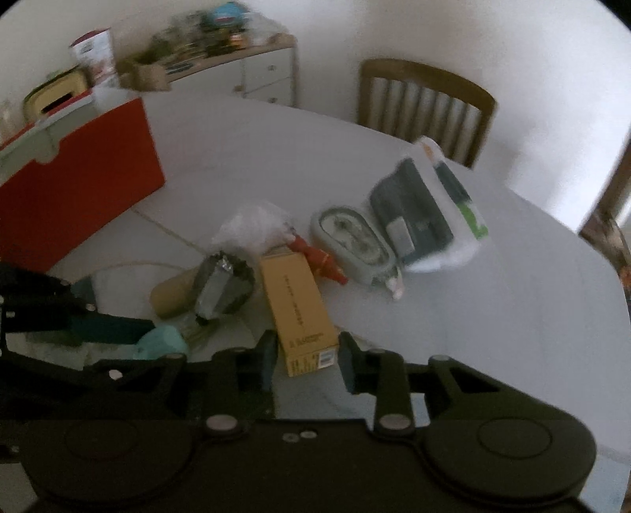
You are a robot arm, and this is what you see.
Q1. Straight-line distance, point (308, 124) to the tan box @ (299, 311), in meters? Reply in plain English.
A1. The distance separating point (308, 124) and the tan box @ (299, 311) is roughly 0.322 meters.

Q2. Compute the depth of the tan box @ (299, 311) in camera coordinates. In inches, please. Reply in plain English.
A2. The distance between the lens and the tan box @ (299, 311) is 6.1 inches.

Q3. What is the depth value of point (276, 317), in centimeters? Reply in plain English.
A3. Point (276, 317) sits 15.0 centimeters from the camera.

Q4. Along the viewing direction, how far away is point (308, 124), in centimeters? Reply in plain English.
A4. Point (308, 124) has a depth from the camera of 38.4 centimeters.

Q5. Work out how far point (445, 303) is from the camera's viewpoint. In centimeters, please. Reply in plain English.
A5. In this image, the depth of point (445, 303) is roughly 20.2 centimeters.

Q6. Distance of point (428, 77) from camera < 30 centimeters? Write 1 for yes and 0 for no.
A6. 0

